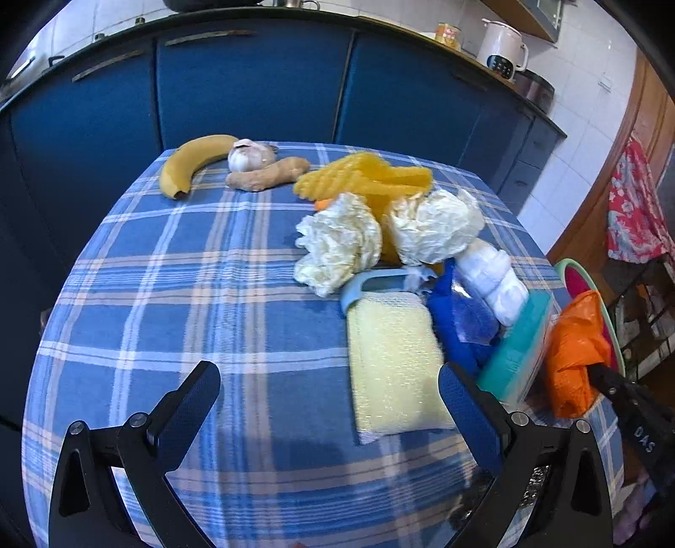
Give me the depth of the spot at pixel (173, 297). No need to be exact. 6 inches
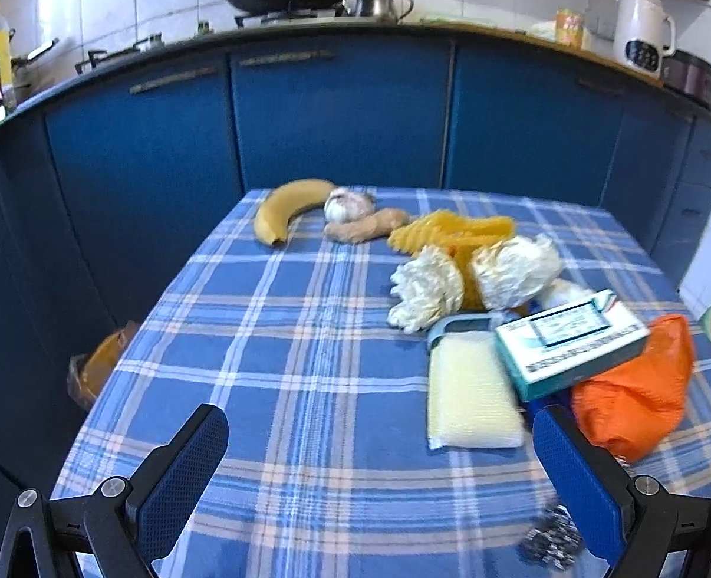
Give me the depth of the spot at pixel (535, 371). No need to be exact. 7 inches
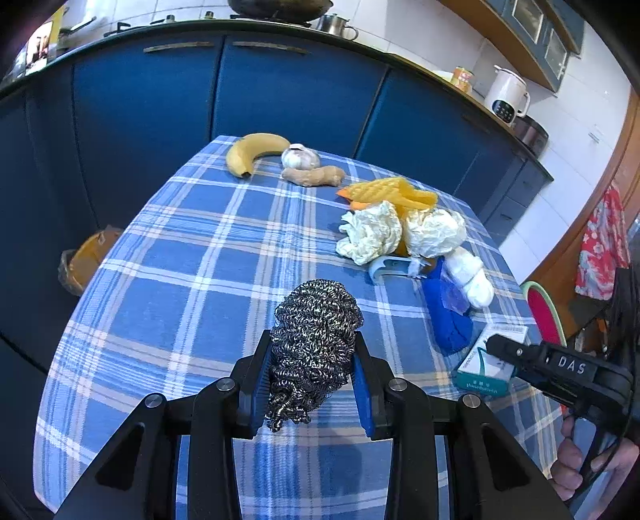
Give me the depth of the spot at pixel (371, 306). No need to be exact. 8 inches
